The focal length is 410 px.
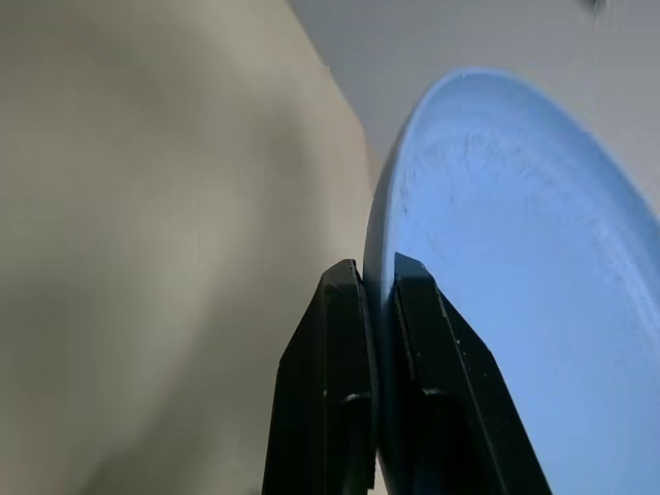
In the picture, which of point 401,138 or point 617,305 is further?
point 617,305

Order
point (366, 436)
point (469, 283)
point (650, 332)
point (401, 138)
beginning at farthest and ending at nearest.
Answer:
point (650, 332), point (469, 283), point (401, 138), point (366, 436)

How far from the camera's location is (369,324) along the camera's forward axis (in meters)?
0.075

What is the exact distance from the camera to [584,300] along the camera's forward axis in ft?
0.608

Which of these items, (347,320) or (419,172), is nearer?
(347,320)

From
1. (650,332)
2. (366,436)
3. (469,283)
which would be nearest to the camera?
(366,436)

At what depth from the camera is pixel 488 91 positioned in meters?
0.153

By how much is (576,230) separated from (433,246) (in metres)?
0.105

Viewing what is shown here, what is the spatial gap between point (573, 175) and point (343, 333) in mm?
181

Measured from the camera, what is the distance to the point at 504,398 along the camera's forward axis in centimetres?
6.1

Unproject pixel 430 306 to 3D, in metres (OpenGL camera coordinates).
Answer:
(0.018, -0.010, -0.071)

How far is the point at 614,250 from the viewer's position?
20.2cm

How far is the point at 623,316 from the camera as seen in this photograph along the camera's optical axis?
197 millimetres

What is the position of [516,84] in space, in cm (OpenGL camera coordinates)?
(7.7, 6.6, -16.3)

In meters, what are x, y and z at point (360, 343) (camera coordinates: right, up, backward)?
(0.006, -0.016, -0.066)

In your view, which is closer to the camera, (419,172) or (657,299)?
(419,172)

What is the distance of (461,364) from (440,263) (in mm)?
73

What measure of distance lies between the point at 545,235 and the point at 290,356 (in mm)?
156

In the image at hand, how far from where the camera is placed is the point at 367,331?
7.1 centimetres

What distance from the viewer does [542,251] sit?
0.583 ft

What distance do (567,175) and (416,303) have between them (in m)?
0.164

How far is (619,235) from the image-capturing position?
0.670 feet

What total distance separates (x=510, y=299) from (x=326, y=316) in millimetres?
113
